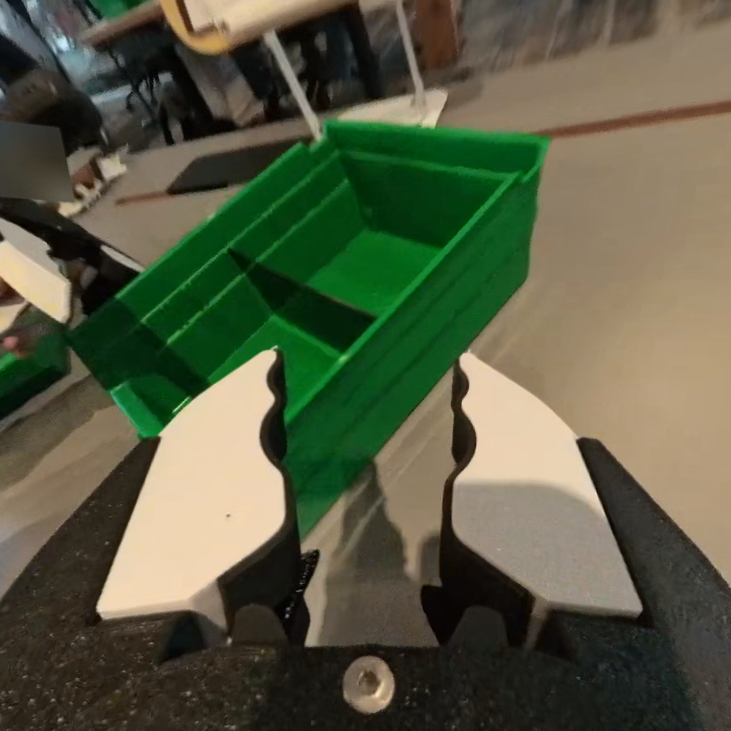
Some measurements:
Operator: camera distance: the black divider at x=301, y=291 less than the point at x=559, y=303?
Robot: No.
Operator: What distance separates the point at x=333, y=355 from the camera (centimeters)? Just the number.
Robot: 34.9
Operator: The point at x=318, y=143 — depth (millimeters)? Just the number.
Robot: 385
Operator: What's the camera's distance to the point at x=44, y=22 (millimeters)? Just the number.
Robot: 4481
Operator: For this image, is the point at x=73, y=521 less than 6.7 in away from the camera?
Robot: Yes.
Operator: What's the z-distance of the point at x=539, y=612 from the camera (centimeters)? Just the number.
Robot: 5.9
